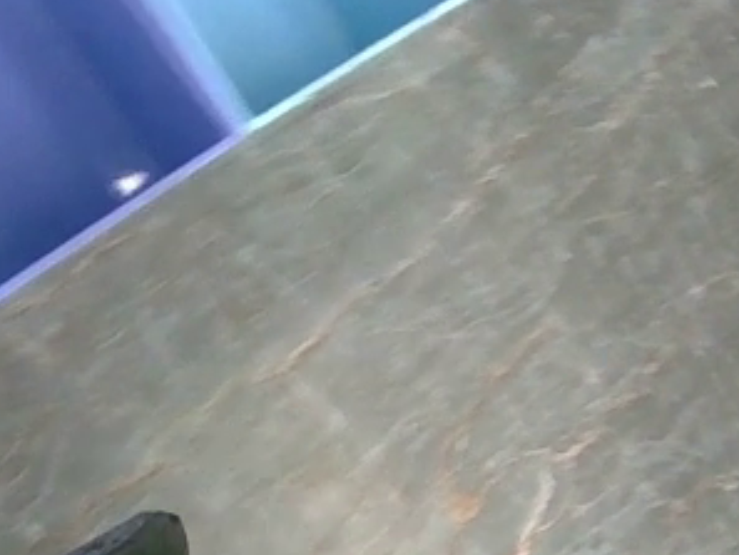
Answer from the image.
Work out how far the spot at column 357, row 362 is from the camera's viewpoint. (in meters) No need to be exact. 0.33 meters
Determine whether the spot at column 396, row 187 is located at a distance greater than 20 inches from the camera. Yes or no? no
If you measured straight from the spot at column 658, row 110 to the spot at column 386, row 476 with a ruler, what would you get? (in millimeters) 164 millimeters
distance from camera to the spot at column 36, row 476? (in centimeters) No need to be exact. 29 centimeters
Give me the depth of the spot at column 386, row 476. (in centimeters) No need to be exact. 33 centimeters
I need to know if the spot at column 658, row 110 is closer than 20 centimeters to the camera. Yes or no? no
